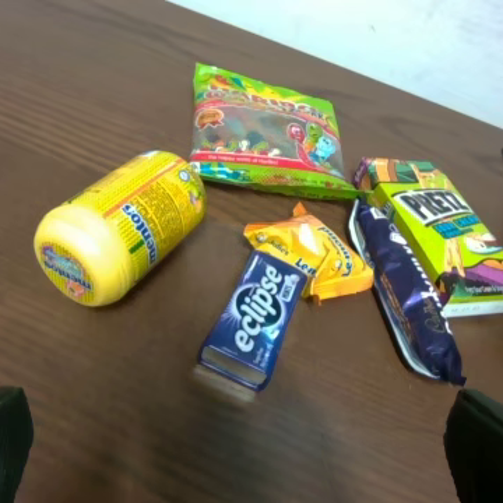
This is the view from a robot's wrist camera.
The horizontal offset in the image from the tool tip to the blue packet at (x=242, y=343) is 0.4 centimetres right.
In the left-right direction, the container at (x=115, y=229) is displaced from the claw by 5.9 centimetres left.
Measured sideways from the fingers, the position of the box at (x=485, y=287) is 16.9 centimetres right.
